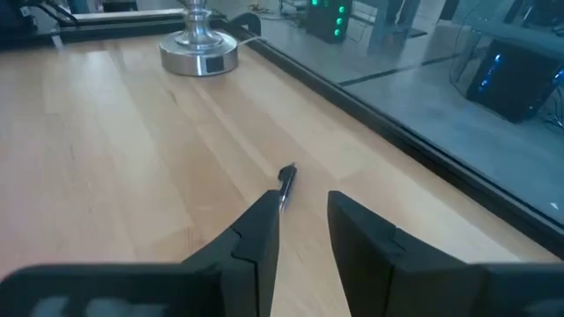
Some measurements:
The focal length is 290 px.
**If the gripper moves 20 centimeters in the direction it points, is it still short of the pen near (285, 183), or not? Return a boolean.**
false

